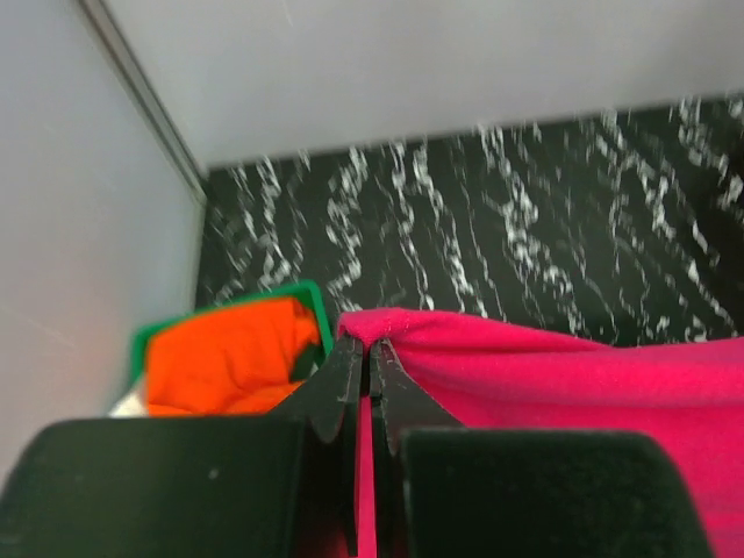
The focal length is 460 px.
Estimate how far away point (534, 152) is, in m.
0.77
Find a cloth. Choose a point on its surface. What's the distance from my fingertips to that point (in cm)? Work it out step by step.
Where the fingertips would meet: at (367, 342), depth ≈ 14.9 cm
Cloth: at (226, 360), depth ≈ 53.2 cm
Ahead = object depth - fingertip depth = 53.2 - 14.9 = 38.3 cm
Right of the fingertips ≈ -17.2 cm
Down from the fingertips ≈ 7.2 cm
Straight-line distance = sqrt(ahead^2 + right^2 + down^2) = sqrt(38.3^2 + (-17.2)^2 + 7.2^2) = 42.6 cm
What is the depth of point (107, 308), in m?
0.52
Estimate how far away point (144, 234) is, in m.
0.63
